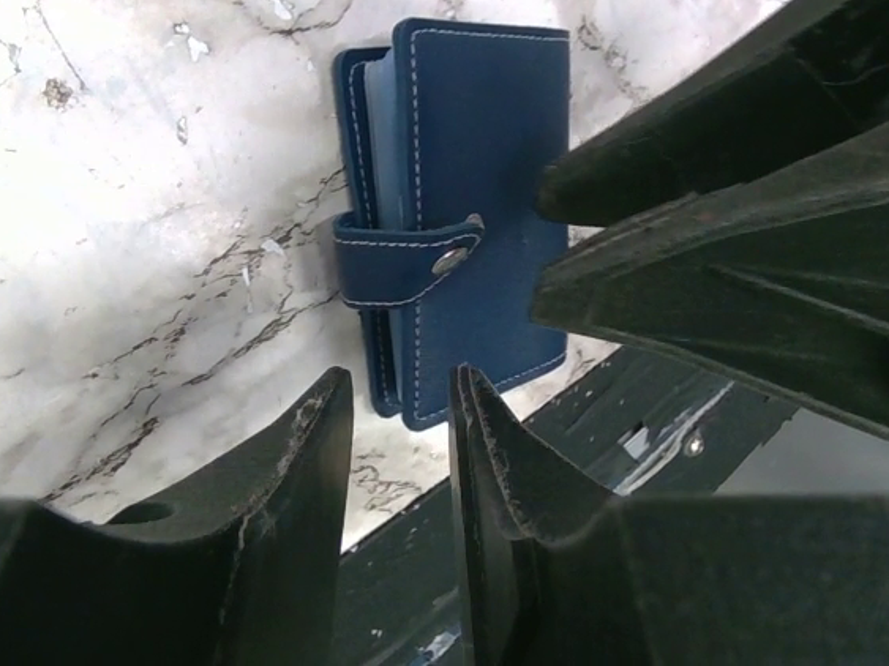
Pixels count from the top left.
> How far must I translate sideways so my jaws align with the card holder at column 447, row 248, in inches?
Close to 0.4 in to the right.
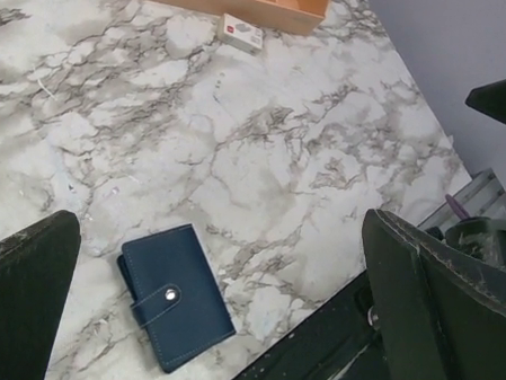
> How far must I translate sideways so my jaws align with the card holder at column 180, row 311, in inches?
Close to 1.8 in to the left.
